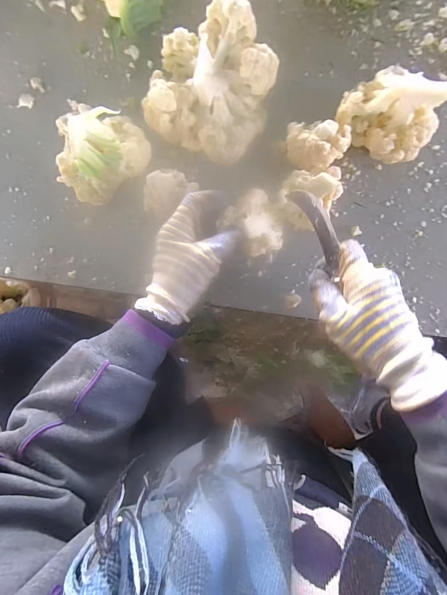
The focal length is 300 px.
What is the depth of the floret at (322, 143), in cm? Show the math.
Edge pixels: (284, 144), (350, 144)
True size ~ 7.1 cm
Size in pixels = 350 - 284 = 66 px
Depth = focal length * true size / size in pixels = 300 * 7.1 / 66 = 32.3 cm
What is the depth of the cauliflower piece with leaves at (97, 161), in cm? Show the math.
Edge pixels: (101, 106), (101, 205)
True size ~ 11.0 cm
Size in pixels = 205 - 106 = 99 px
Depth = focal length * true size / size in pixels = 300 * 11.0 / 99 = 33.3 cm
